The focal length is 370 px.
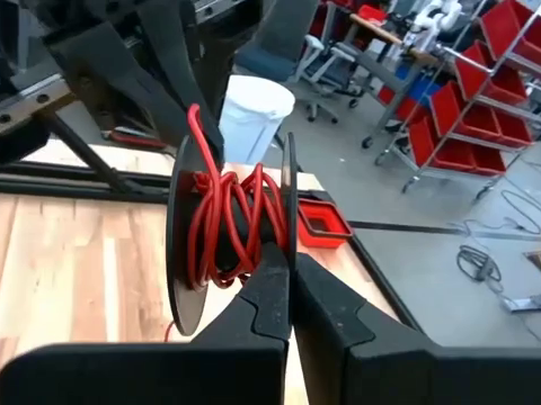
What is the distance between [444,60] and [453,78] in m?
0.183

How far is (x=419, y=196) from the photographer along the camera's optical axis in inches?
130.90

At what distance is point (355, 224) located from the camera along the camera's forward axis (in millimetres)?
2521

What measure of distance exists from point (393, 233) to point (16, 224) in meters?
2.438

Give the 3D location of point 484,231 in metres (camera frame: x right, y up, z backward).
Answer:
(1.875, -0.254, -3.263)

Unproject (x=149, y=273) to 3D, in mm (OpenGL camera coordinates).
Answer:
(-196, -116, -579)

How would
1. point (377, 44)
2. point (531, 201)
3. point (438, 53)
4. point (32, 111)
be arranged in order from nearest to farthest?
point (32, 111) → point (438, 53) → point (377, 44) → point (531, 201)

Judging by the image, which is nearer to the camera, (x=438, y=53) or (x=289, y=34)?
(x=289, y=34)

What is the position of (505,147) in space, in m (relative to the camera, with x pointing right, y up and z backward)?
(2.169, 0.504, -3.437)

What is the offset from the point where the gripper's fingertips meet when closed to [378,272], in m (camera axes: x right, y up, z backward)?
(0.226, -0.133, -0.686)

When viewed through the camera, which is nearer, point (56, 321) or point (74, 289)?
point (56, 321)

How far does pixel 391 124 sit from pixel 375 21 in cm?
112.3

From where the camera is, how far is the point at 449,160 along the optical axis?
3262mm

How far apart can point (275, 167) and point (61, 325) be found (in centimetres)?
235.1

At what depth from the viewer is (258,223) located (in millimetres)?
112

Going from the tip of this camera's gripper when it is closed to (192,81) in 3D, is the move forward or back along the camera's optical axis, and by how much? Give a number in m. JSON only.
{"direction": "forward", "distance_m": 0.060}

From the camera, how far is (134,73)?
0.164m

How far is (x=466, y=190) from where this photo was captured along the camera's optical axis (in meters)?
3.871

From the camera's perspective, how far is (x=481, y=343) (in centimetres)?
205.7

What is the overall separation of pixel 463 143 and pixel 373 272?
302.4 cm

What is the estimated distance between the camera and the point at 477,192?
3917 mm

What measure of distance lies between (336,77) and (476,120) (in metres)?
1.339

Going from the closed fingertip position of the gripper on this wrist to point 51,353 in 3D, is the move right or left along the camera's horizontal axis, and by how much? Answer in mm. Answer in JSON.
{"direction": "left", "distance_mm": 26}

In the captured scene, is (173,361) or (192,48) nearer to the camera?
(173,361)

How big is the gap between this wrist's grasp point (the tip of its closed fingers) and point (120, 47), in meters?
0.127

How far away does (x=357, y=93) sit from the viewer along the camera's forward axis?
4.616m

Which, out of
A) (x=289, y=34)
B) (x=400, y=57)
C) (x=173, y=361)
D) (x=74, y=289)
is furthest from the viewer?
(x=400, y=57)
